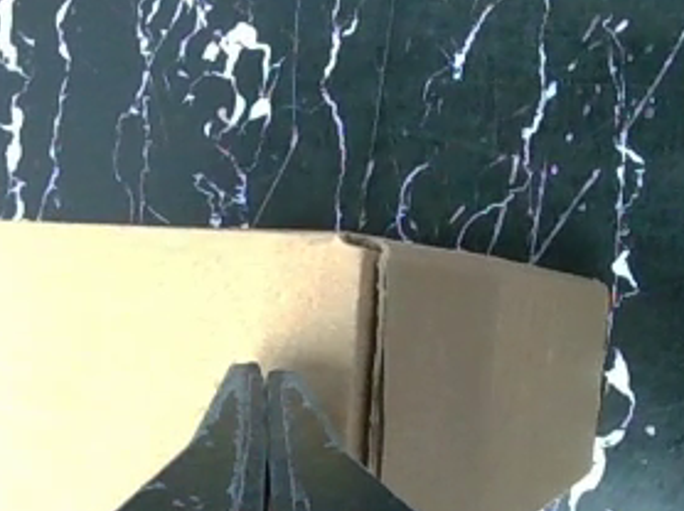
What's the depth of pixel 52,409 in this frame?
Answer:
Depth: 171 mm.
Any idea how far pixel 444,97 is from pixel 163,335?
Answer:
200 mm
Pixel 163,335 vs pixel 613,411: is the first one farther from the camera?
Answer:
no
distance from camera to pixel 444,97?
Answer:
The camera is 338 mm from pixel 444,97.
From the camera, how far is pixel 599,165?
Answer:
Maybe 314 mm.
Please report the distance between the lens and pixel 23,418.
Answer:
174 mm, roughly.
So how far away from us is pixel 28,485 in this picture?
Answer:
It's roughly 172 mm from the lens.
Estimate, in the real 3D scene, the distance from pixel 23,418 to pixel 28,485.
Answer:
About 12 mm, straight-line.
